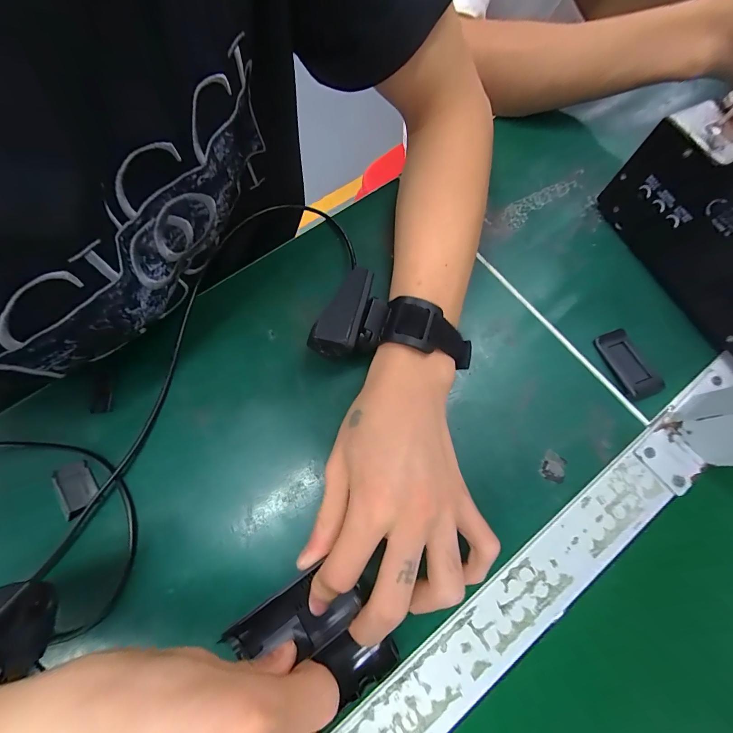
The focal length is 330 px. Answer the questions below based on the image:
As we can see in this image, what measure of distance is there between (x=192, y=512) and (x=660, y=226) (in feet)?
1.382

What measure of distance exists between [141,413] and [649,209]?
42.7 cm

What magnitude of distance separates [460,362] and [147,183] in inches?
8.44

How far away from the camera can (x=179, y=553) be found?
22.5 centimetres

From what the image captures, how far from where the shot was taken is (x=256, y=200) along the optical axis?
291 millimetres

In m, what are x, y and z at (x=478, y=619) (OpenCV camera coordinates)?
(0.071, 0.160, 0.210)

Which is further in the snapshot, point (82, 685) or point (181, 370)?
point (181, 370)

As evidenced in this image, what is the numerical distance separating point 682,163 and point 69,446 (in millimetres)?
482

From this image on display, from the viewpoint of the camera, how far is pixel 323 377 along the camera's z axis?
0.845 feet

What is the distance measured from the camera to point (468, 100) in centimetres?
24.6

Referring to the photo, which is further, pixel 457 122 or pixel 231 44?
pixel 457 122

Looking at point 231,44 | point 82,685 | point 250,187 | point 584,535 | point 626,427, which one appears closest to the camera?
point 82,685

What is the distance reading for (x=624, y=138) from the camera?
1.180 ft

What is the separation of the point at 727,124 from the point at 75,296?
41.6cm

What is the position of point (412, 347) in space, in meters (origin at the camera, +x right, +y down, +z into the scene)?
(0.030, -0.012, 0.214)

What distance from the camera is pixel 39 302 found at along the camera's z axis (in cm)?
15.0

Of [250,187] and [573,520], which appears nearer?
[573,520]

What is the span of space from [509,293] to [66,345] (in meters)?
0.305

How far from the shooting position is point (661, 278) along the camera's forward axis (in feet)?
0.929

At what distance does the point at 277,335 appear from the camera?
0.267 m

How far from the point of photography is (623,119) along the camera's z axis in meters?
0.370

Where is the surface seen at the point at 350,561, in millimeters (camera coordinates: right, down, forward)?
(-8, 101, 173)

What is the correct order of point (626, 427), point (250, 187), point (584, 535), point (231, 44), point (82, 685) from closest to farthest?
point (82, 685), point (231, 44), point (584, 535), point (626, 427), point (250, 187)
